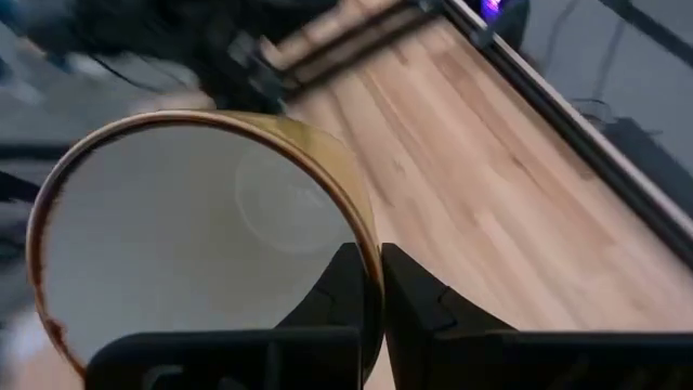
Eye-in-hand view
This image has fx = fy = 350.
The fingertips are 0.360 m off the table.
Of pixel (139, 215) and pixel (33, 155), pixel (139, 215) is higher.
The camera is 0.467 m above the table.
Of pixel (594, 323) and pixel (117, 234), pixel (594, 323) is lower.
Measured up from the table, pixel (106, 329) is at 0.359 m.
